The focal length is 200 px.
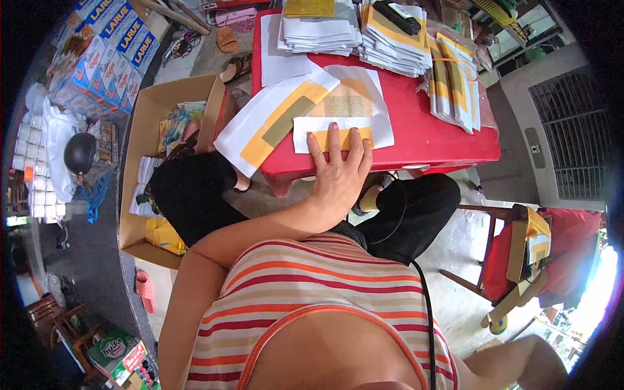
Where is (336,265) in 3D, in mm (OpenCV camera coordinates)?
(23, 68, 201)

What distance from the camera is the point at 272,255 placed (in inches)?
7.65

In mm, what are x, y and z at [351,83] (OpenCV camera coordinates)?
(69, -220, 324)

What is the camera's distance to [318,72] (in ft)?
1.034

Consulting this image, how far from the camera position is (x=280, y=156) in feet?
1.063

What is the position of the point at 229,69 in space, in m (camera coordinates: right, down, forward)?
(-0.402, -0.623, 0.740)

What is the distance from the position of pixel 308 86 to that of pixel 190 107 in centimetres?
74.9

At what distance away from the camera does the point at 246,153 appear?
30.6 centimetres

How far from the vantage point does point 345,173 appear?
300mm

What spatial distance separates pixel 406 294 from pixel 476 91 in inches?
21.25

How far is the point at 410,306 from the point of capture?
177mm

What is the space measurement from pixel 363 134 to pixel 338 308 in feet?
0.922

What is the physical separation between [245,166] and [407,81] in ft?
1.207

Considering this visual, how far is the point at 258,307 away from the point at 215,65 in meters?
1.099

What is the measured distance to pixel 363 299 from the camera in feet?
0.577

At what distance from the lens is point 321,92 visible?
31.6 centimetres

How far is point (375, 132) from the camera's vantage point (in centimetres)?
33.1
